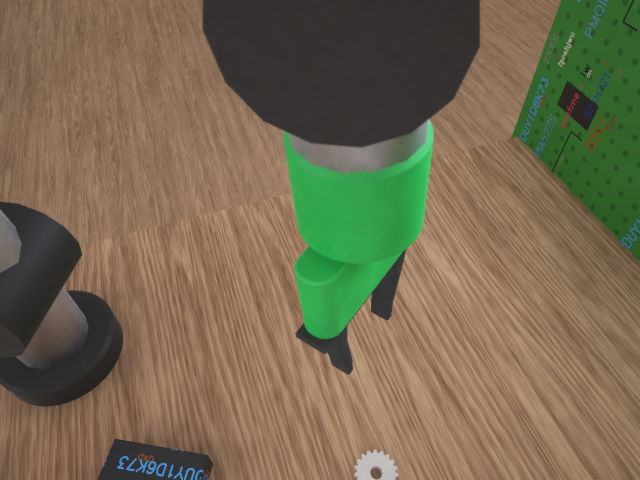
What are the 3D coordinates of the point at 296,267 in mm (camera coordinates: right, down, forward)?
(-13, 15, 265)

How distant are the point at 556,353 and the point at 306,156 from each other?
1.349 ft

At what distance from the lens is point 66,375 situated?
1.509 ft

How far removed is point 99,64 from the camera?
2268mm

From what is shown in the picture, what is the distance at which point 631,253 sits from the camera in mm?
590

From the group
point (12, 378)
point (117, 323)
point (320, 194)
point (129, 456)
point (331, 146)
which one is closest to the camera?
point (331, 146)

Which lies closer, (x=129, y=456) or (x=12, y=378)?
(x=129, y=456)

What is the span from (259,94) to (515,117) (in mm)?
2019

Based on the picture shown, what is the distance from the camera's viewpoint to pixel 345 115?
0.586 feet

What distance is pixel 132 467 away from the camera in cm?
41.4

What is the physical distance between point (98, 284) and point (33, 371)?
130mm

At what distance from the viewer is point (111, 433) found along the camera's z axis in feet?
1.51

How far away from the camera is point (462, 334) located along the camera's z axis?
0.52 meters

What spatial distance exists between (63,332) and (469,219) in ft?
1.57

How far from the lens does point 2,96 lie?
2.11 m

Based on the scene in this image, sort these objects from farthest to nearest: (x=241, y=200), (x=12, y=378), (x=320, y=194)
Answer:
(x=241, y=200) > (x=12, y=378) > (x=320, y=194)

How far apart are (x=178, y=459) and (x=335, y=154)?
33.2 cm

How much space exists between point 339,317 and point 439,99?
0.510 ft

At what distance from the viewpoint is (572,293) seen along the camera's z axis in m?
0.55

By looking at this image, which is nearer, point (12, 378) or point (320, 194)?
point (320, 194)

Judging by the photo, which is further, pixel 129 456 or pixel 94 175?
pixel 94 175

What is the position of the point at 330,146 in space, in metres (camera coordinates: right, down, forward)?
(0.005, -0.040, 0.209)

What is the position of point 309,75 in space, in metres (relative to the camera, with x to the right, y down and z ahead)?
(-0.004, -0.057, 0.168)
